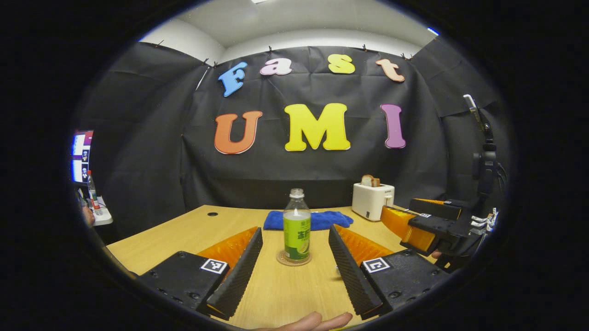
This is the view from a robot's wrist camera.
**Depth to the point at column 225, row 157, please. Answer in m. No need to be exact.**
Somewhere near 0.72 m.

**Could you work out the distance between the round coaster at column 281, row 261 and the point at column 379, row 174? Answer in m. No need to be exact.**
Roughly 0.67 m.

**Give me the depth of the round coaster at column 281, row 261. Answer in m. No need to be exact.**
Its depth is about 0.28 m.

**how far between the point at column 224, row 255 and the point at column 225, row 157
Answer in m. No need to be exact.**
Approximately 0.73 m.

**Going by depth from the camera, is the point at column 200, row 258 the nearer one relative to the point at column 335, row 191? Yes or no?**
yes

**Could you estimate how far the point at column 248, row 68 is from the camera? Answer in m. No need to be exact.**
Maybe 0.76 m.

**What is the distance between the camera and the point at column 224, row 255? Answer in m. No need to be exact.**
0.08 m from the camera.

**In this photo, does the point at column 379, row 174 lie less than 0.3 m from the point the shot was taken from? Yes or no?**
no

